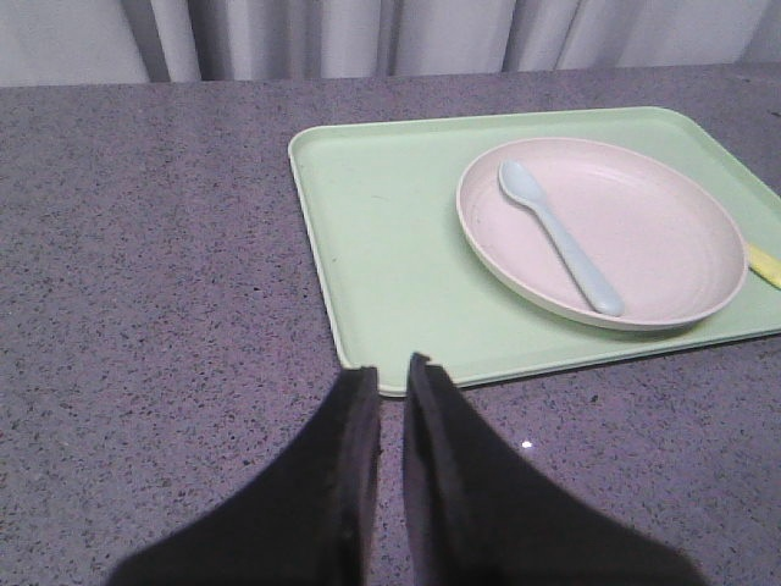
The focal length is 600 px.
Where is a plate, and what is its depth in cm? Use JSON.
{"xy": [663, 241], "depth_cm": 43.9}
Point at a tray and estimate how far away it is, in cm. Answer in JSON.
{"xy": [408, 289], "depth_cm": 39.1}
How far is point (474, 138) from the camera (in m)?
0.529
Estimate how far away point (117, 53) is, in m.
0.528
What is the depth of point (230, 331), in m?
0.356
